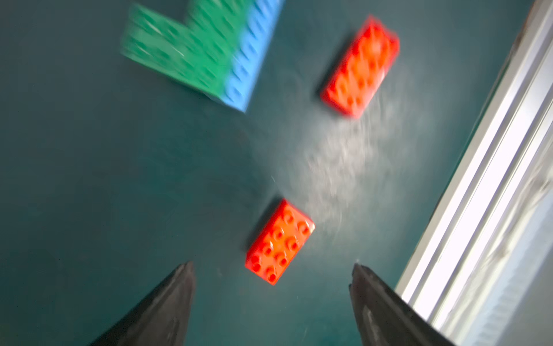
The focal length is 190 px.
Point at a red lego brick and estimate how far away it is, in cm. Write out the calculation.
Position in the image: (289, 228)
Opposite edges: (257, 274), (300, 212)
Size in pixels = sqrt((300 - 257)^2 + (274 - 212)^2) = 75 px
True size ≈ 6.3 cm
Depth = focal length * true size / size in pixels = 190 * 6.3 / 75 = 16.0 cm
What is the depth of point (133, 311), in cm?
6.9
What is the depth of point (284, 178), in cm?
17.7
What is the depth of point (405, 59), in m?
0.17
